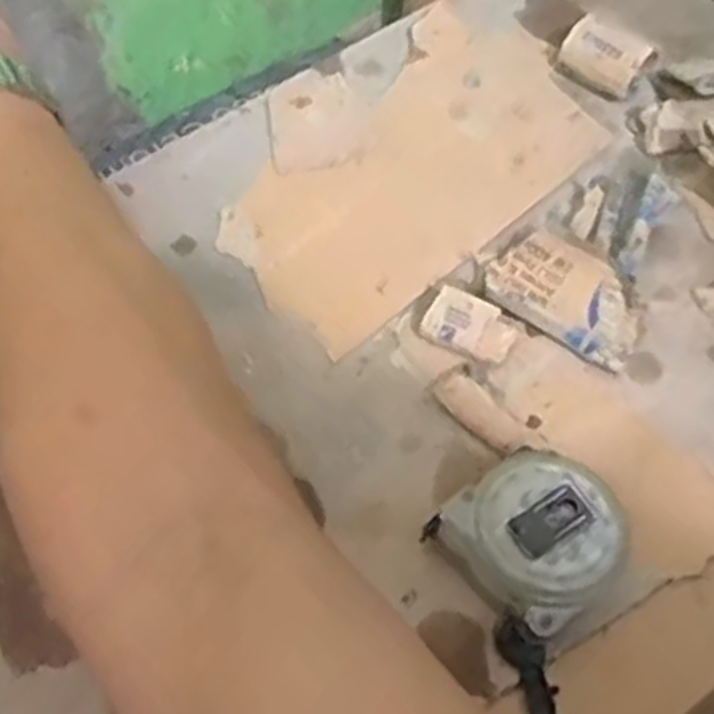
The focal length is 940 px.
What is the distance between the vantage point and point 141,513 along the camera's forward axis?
0.845 ft

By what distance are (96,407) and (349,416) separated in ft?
0.560

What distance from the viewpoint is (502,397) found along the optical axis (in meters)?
0.434

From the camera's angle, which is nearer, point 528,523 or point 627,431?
point 528,523

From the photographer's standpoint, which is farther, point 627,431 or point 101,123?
point 101,123

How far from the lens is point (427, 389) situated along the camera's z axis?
433 millimetres

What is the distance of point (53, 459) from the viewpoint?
0.864ft

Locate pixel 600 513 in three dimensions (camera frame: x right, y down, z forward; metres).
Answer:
(0.095, 0.061, 0.371)

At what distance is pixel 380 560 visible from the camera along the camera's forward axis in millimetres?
385

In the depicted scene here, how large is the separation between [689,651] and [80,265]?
0.279m

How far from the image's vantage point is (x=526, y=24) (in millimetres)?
578

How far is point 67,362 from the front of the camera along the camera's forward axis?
0.278 metres

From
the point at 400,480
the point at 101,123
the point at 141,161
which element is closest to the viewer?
the point at 400,480

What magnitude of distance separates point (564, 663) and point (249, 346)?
0.647 feet

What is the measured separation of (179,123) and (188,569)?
356 mm

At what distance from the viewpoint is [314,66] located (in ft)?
1.800

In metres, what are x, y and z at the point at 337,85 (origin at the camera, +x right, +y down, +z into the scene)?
(-0.012, -0.156, 0.542)

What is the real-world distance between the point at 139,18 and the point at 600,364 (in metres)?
0.396

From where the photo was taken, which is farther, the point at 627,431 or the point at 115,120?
the point at 115,120

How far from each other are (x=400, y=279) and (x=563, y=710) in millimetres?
210

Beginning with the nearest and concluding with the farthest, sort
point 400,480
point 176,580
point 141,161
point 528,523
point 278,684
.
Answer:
point 278,684
point 176,580
point 528,523
point 400,480
point 141,161

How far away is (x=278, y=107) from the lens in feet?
1.738

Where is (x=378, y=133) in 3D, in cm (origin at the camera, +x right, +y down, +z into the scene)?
(1.2, -12.3, 51.8)
